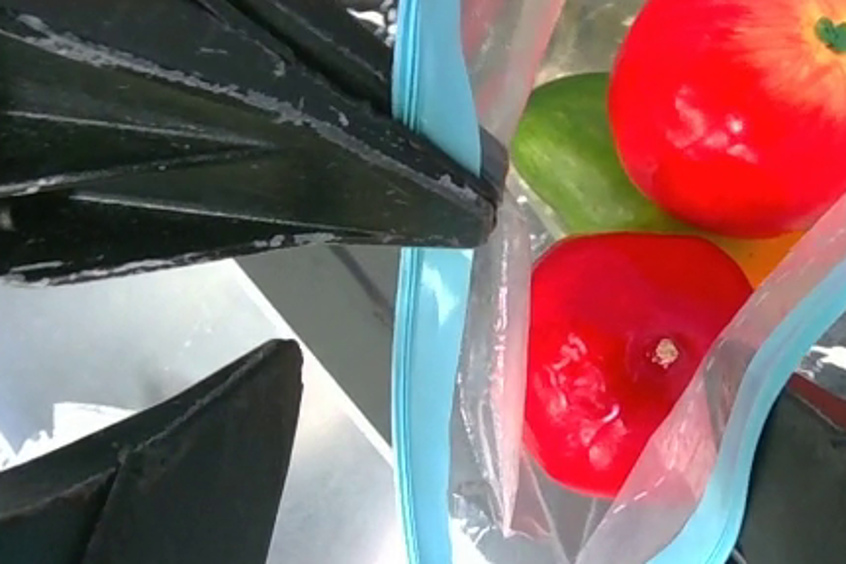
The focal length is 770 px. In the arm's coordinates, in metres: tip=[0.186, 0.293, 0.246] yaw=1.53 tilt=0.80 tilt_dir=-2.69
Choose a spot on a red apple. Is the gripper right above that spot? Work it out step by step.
Red apple: at (766, 79)
Going straight down, the gripper lands at: (568, 312)
Error right in the image: about 0.039 m
Error up in the image: about 0.053 m
Image right, in the arm's axes = (cos(yaw), sin(yaw)) = (cos(1.53), sin(1.53)) = (0.041, 0.999)
Image up, in the arm's axes = (-sin(yaw), cos(yaw)) = (-0.999, 0.041)
Move = error right * image right + error up * image up = 0.039 * (0.041, 0.999) + 0.053 * (-0.999, 0.041) = (-0.051, 0.041) m
New position = tip + move = (0.186, 0.293) + (-0.051, 0.041) = (0.135, 0.334) m
Distance to move = sqrt((-0.051)^2 + 0.041^2) = 0.065 m
Lined up (within 0.02 m)? 0.065 >= 0.02, so no
